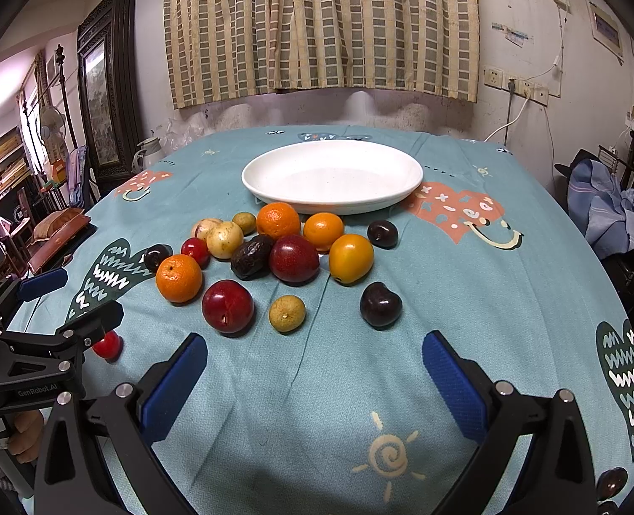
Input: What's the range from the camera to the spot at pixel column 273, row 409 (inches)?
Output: 5.4 in
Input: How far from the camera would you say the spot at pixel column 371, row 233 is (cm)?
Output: 24.9 cm
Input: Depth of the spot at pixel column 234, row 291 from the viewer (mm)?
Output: 178 mm
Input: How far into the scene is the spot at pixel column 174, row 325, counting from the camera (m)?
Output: 0.189 m
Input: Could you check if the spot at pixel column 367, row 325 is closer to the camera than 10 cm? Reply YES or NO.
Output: NO
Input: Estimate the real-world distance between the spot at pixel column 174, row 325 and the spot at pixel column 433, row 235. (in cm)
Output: 26.5 cm
